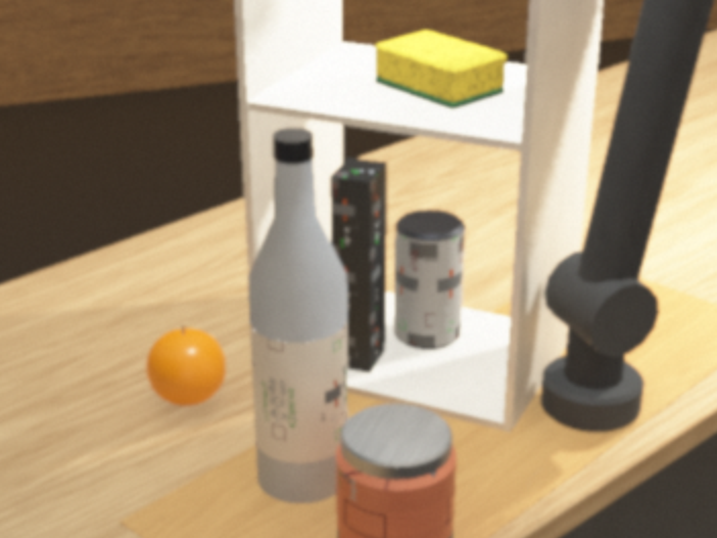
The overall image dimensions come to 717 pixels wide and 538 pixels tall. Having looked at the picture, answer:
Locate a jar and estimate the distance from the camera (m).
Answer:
(395,489), 0.914 m

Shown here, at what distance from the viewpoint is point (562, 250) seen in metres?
1.18

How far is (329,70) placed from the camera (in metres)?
1.18

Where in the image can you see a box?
(362, 254)

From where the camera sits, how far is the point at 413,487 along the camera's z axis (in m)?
0.92

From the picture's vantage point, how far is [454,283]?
3.998 feet

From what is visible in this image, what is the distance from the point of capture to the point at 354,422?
37.66 inches

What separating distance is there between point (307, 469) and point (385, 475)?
0.408 feet

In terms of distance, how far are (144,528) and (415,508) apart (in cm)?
22.9

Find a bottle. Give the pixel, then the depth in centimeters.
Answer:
(297, 336), 96.7 centimeters

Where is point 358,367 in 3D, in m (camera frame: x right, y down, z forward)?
(0.000, 0.092, 1.205)

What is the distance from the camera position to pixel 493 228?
4.978 feet

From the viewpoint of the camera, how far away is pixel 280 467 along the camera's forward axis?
1024mm

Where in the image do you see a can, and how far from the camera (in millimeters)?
(427, 279), 1206 millimeters

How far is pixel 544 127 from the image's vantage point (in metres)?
1.04

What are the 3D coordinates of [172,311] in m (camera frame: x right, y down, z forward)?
(-0.193, 0.045, 1.334)
